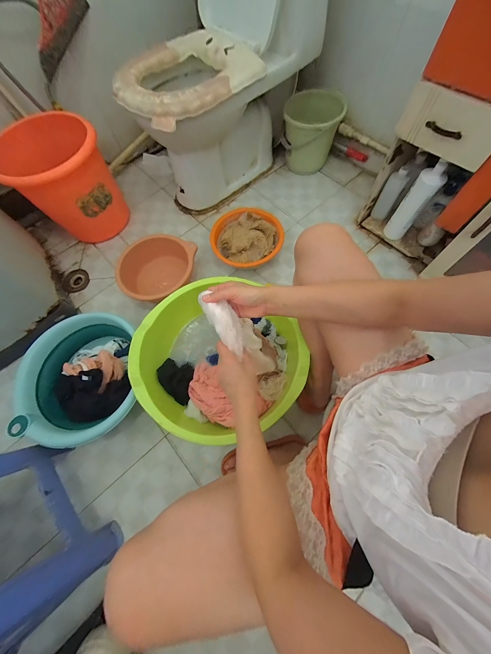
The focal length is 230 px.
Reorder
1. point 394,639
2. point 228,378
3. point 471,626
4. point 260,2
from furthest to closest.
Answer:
1. point 260,2
2. point 228,378
3. point 394,639
4. point 471,626

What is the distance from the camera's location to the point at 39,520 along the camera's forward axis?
2.109 ft

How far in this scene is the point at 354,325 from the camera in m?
0.412

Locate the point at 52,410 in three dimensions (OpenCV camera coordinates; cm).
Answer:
(-54.3, 23.6, 64.0)

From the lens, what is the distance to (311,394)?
65.1cm

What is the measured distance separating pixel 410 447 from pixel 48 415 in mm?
821

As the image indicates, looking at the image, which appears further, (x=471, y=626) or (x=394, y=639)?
(x=394, y=639)

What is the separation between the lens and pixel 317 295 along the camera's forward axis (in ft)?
1.284

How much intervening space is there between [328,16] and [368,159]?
500 millimetres

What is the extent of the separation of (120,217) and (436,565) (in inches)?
48.27

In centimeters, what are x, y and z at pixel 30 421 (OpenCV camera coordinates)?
(-56.0, 24.7, 59.4)

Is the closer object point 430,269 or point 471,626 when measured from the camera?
point 471,626

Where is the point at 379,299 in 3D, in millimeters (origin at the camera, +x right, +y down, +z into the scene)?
(214, -43, 362)

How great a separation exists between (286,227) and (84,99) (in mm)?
936

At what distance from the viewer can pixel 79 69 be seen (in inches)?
32.58

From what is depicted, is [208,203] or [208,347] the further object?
[208,203]

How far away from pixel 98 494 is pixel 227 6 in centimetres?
173.5

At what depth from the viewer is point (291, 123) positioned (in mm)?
859

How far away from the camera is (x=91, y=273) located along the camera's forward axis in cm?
94.1

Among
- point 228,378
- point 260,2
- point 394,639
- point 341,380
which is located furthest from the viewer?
point 260,2

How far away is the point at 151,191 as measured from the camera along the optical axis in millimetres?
1123

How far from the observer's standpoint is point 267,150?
1014 mm

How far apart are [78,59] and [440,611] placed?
4.928 ft
